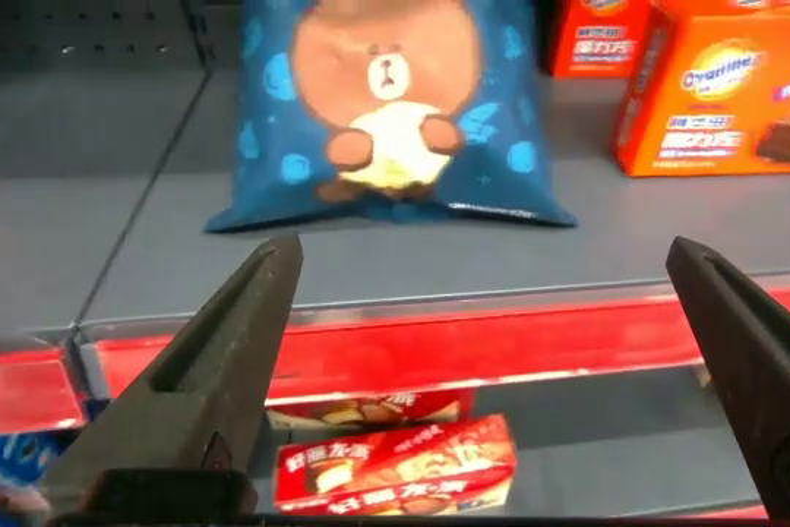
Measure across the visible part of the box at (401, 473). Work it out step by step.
Actual size ≈ 25.0 cm
Edge pixels: (274, 490), (515, 458)
Size in pixels = √((515 - 274)² + (490 - 458)²) = 243 px
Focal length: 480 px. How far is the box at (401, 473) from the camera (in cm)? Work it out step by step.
Distance from the camera = focal length · actual size / size in pixels = 480 · 25.0 / 243 = 49.4 cm
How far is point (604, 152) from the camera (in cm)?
33.8
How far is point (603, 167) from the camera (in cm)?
32.2
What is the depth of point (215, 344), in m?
0.085
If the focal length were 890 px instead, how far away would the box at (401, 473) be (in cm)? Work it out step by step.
Distance from the camera = focal length · actual size / size in pixels = 890 · 25.0 / 243 = 91.6 cm
